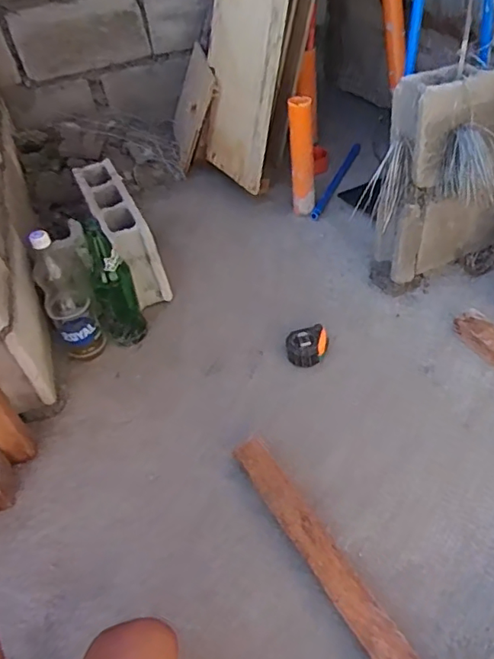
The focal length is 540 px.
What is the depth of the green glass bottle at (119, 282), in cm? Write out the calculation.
Opposite edges: (90, 219), (130, 345)
Physical span ~ 26.9 cm
Apparent span = sqrt((130 - 90)**2 + (345 - 219)**2) = 132 px
Distance = focal length * physical span / apparent span = 540 * 26.9 / 132 = 110.0 cm
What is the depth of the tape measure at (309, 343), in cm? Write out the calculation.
Opposite edges: (308, 326), (308, 367)
Physical span ~ 8.4 cm
Apparent span = 367 - 326 = 41 px
Distance = focal length * physical span / apparent span = 540 * 8.4 / 41 = 110.6 cm
